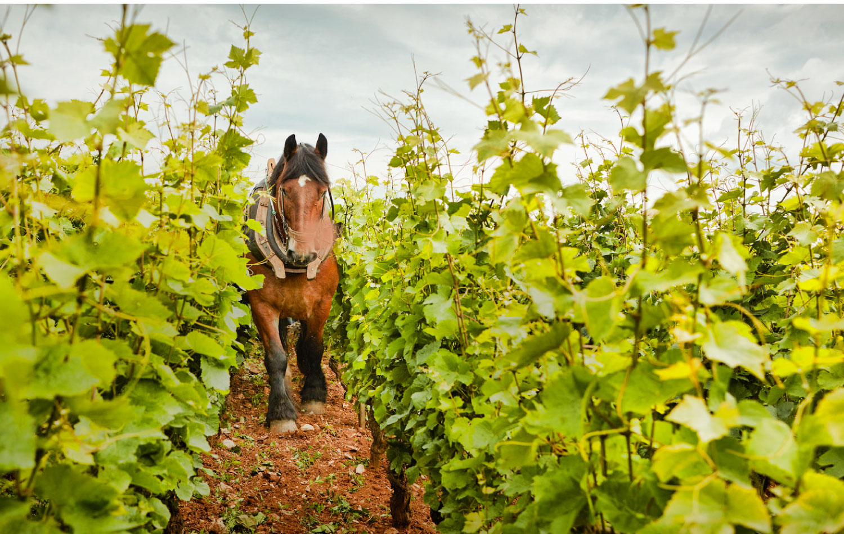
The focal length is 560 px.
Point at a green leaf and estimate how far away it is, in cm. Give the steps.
Position in the image: (113, 187)
Edges: (76, 178), (145, 195)
Size in the image = sqrt((145 - 76)^2 + (195 - 178)^2) = 71 px
Physical size: about 14.2 cm
Distance = focal length * physical size / size in the image = 560 * 14.2 / 71 = 112.0 cm
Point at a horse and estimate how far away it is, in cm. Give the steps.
Position in the image: (296, 280)
Edges: (288, 429), (304, 143)
Size in the image = sqrt((304 - 288)^2 + (429 - 143)^2) = 286 px
Physical size: about 186.2 cm
Distance = focal length * physical size / size in the image = 560 * 186.2 / 286 = 364.6 cm
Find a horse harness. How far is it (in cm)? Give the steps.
Position in the image: (273, 237)
Edges: (252, 189), (311, 279)
Size in the image = sqrt((311 - 252)^2 + (279 - 189)^2) = 108 px
Physical size: about 66.8 cm
Distance = focal length * physical size / size in the image = 560 * 66.8 / 108 = 346.4 cm
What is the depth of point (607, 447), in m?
1.182
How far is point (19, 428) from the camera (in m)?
1.006
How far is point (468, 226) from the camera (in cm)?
183.8
